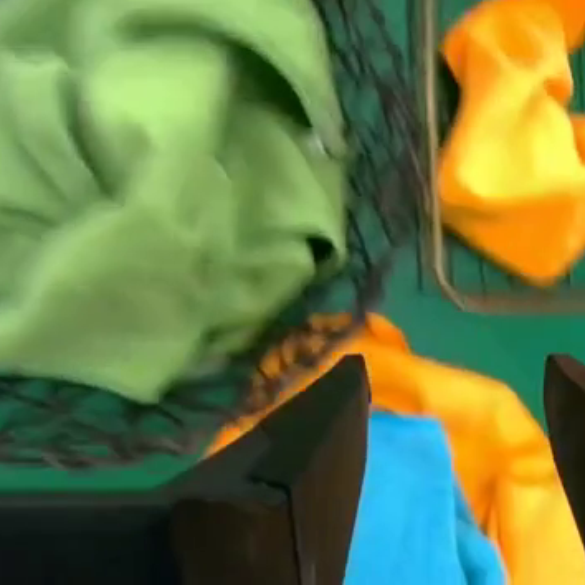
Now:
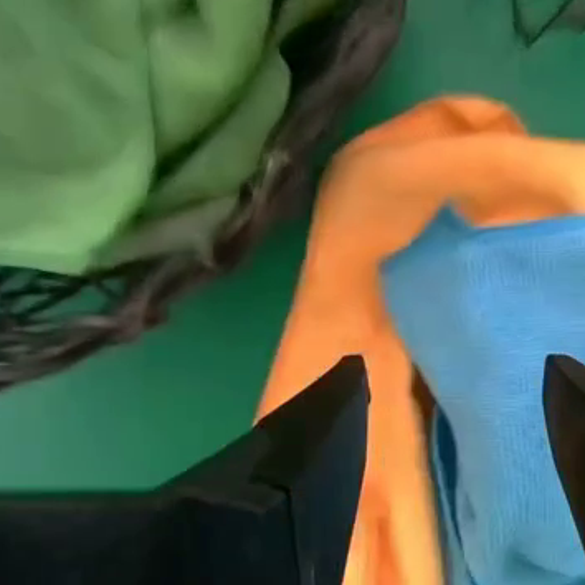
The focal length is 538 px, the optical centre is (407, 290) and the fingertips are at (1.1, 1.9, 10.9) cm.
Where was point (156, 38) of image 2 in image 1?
[227, 284]
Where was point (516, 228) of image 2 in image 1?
[391, 418]
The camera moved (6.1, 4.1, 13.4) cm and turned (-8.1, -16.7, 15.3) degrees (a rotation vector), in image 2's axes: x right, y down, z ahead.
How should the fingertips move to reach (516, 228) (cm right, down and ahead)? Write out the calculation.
In image 1: (391, 418)
Lens distortion: small
Without the rotation = (391, 418) rotated by (8.1, 16.7, -15.3) degrees = (573, 322)
Shift in y = 322 − 228 = 94 px
Pixels from centre = 322 − 290 = 32 px
Depth = (focal length × move down − pixels from centre × move ahead) ÷ shift = (538 × 4.1 − 32 × 13.4) ÷ 94 = (2205.8 − 428.8) ÷ 94 = 1777 ÷ 94 = 18.9 cm
Right of the camera = (x − centre x) × depth ÷ focal length = (516 − 407) × 18.9 ÷ 538 = 3.8 cm
Down from the camera = (y − centre y) × depth ÷ focal length = (228 − 290) × 18.9 ÷ 538 = -2.2 cm
Offset = (right, down, depth) − fingertips = (3.8, -2.2, 18.9) − (1.1, 1.9, 10.9) = (2.7, -4.1, 8.0) cm
Would closing now pinch that exact spot? no
